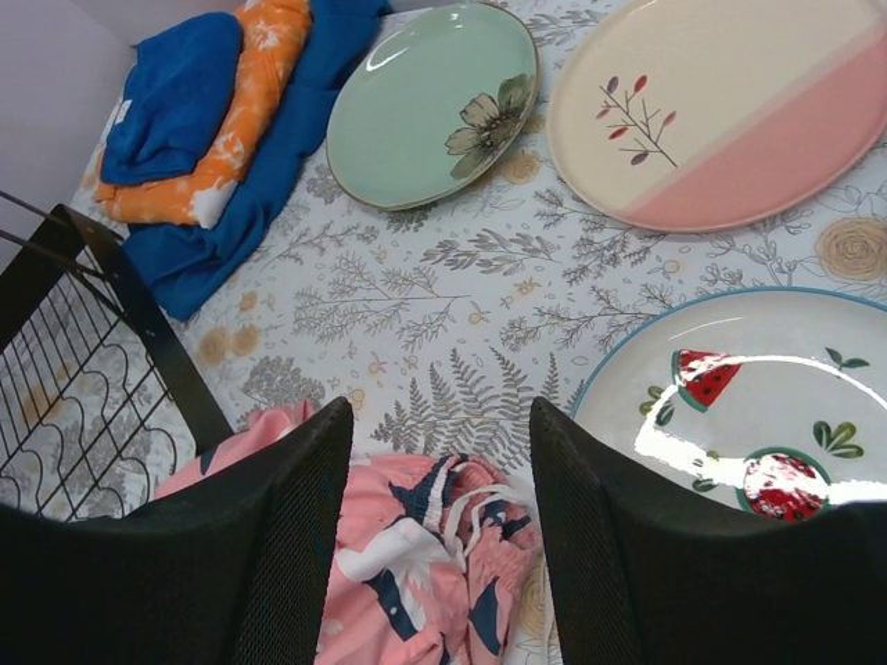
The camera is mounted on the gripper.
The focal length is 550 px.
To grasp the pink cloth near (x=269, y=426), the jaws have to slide left.
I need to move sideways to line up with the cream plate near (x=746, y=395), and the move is 16.0 centimetres right.
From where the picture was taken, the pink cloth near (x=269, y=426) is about 37.6 centimetres away.
